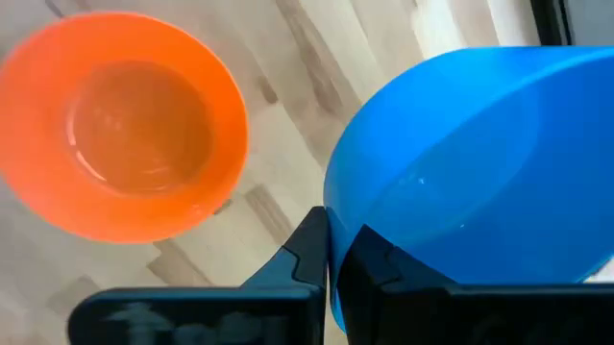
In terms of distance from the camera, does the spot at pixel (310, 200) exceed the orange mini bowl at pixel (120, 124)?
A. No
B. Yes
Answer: B.
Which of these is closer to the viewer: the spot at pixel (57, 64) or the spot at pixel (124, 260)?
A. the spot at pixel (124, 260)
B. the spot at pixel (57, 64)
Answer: B.
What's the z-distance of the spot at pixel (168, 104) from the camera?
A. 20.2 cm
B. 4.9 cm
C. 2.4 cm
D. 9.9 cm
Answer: A.
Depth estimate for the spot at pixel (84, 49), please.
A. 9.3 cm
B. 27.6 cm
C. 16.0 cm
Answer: C.
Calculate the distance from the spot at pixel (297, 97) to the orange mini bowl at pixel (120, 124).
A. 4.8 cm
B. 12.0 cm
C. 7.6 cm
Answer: B.
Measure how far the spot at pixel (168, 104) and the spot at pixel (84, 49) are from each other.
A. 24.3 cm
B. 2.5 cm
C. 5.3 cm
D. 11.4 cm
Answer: C.
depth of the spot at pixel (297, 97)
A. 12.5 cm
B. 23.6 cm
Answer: B.
